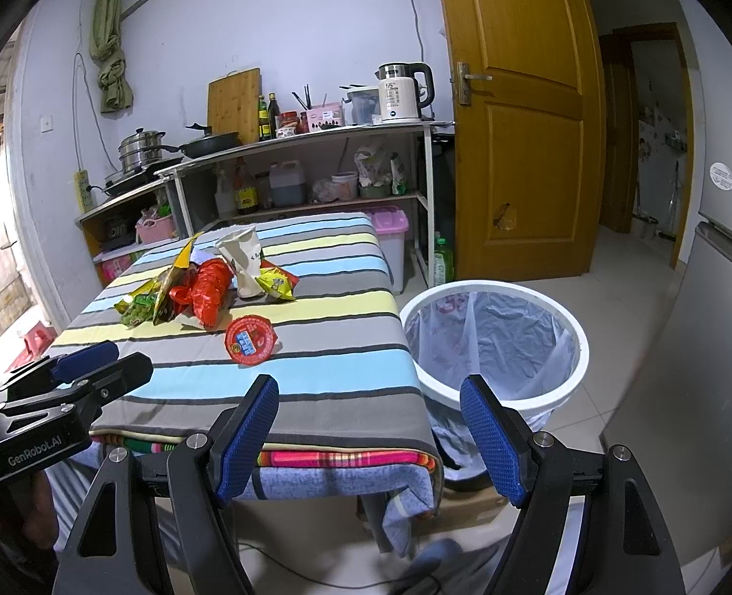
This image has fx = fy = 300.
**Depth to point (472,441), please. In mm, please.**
Estimated at 255 millimeters.

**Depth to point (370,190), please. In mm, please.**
Estimated at 1279 millimeters.

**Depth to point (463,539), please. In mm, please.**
Estimated at 445 millimeters.

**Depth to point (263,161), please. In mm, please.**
Estimated at 1289 millimeters.

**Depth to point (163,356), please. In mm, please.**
Estimated at 267 millimeters.

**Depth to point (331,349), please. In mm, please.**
Estimated at 261 millimeters.

